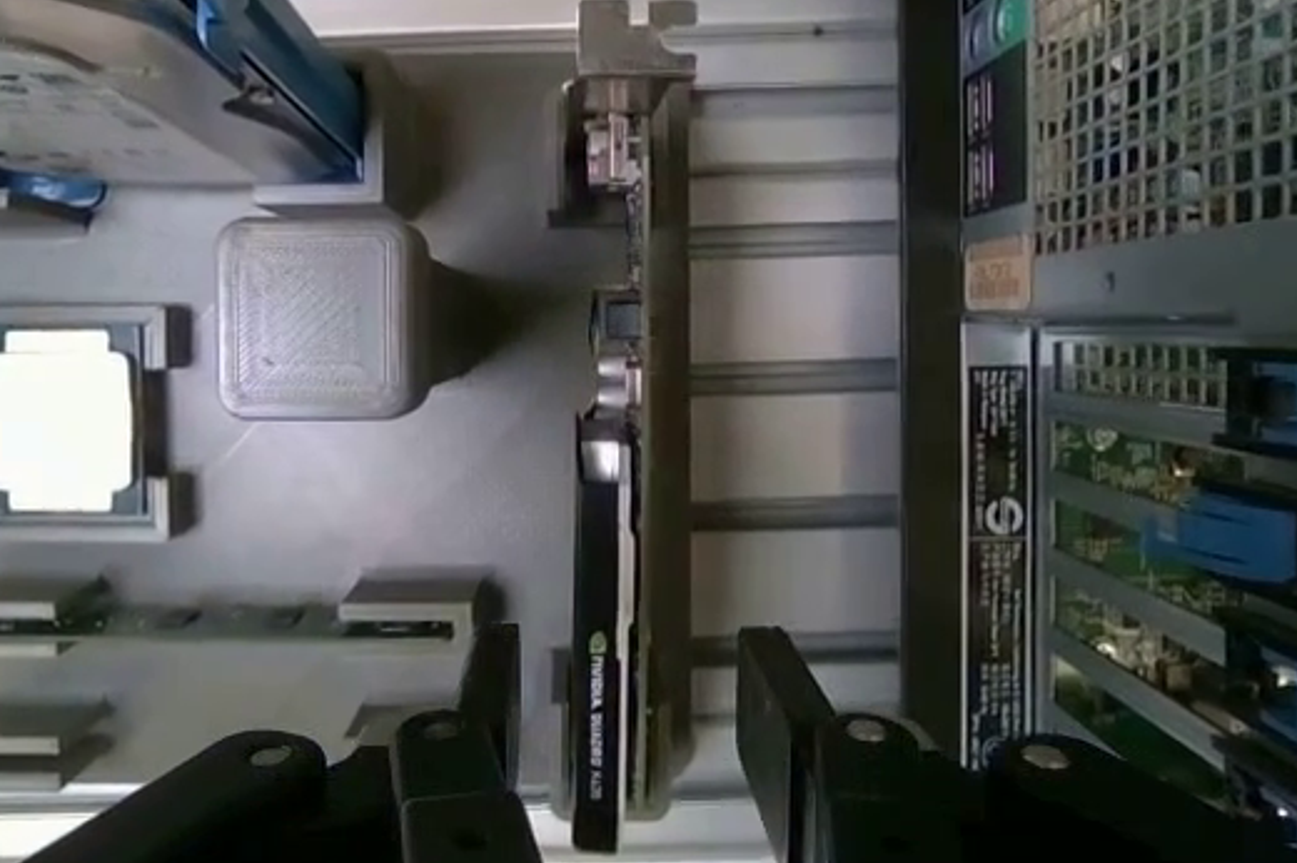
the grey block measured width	3.0 cm
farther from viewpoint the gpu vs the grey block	the gpu
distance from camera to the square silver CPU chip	26.5 cm
